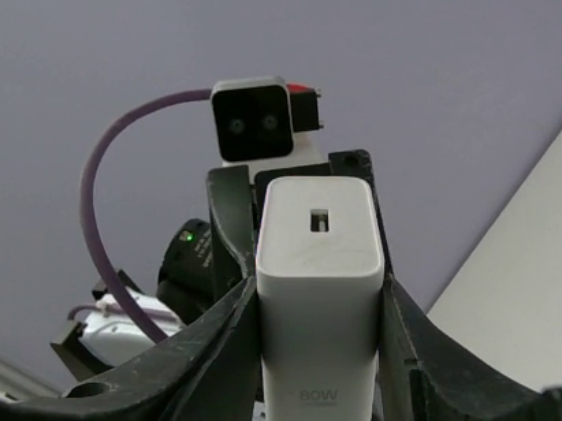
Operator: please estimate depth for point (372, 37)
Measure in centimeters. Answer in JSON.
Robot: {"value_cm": 81.0}
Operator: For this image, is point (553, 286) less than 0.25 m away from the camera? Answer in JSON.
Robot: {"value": false}
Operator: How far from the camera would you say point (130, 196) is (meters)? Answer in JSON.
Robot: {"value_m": 0.794}
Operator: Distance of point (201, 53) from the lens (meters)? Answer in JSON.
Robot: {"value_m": 0.791}
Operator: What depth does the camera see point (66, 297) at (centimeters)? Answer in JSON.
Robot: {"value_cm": 80.9}
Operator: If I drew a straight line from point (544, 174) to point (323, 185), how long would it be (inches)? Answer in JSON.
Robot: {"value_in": 29.3}
